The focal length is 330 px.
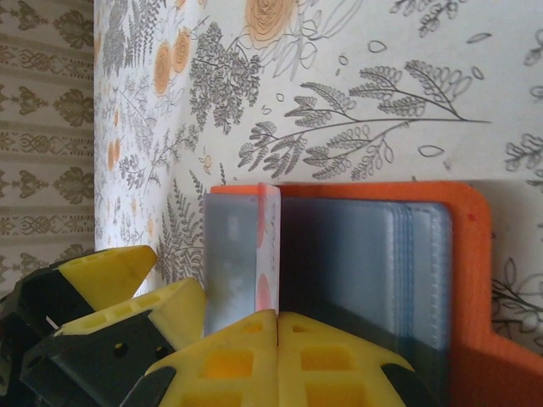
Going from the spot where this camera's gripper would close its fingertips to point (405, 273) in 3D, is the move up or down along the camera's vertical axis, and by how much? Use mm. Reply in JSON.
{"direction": "up", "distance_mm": 19}

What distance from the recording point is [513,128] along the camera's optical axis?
2.77 inches

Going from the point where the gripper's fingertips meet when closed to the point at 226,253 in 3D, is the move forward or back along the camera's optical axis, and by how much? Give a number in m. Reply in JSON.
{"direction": "forward", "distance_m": 0.053}

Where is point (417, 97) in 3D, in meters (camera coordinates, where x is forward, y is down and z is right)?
(0.088, -0.028, 0.038)

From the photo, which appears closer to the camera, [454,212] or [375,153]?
[454,212]

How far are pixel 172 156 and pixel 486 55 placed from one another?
207 millimetres

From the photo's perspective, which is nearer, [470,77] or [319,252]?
[470,77]

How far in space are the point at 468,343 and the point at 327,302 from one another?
0.040m

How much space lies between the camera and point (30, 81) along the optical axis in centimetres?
55.9

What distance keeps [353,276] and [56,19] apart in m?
0.722

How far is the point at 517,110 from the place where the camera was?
0.229 ft

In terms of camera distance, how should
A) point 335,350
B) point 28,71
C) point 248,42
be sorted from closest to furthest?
point 335,350, point 248,42, point 28,71

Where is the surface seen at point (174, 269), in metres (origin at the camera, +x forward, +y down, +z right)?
(0.241, 0.048, -0.072)

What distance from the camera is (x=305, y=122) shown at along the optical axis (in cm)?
12.4

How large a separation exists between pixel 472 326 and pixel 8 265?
68.6 cm

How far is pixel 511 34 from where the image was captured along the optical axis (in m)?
0.071

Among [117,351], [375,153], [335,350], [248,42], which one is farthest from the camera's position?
[248,42]

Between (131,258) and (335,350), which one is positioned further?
(131,258)

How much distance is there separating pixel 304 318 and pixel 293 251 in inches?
1.30

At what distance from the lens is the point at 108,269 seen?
0.239m

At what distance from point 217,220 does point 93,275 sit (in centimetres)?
13.8

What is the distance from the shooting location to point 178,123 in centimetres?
23.1

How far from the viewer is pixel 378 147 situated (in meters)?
0.098

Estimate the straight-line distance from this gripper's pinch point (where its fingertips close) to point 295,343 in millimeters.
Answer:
22

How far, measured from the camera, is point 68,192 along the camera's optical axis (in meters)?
0.596

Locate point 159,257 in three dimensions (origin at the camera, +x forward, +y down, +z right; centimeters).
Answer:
(26.8, 4.4, -9.3)

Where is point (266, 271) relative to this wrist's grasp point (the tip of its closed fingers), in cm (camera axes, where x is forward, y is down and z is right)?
(1.3, -1.4, -0.3)
